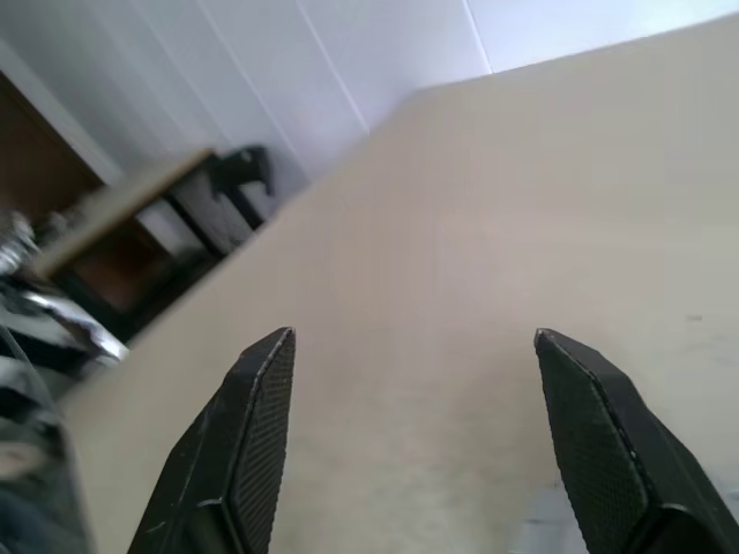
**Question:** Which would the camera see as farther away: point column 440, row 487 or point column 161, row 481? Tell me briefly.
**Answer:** Point column 440, row 487 lies farther out.

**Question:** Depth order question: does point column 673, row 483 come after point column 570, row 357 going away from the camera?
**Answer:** nope

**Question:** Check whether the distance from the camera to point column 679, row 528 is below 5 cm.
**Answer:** nope

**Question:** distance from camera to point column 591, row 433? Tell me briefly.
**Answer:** It's roughly 7.8 cm from the lens.

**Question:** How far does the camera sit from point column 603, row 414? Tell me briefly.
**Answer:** It's about 7.4 cm away.

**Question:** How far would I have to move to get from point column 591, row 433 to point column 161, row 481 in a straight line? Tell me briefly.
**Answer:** approx 7.0 cm

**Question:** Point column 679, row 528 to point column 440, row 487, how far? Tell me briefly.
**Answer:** Around 19.4 cm, point to point.

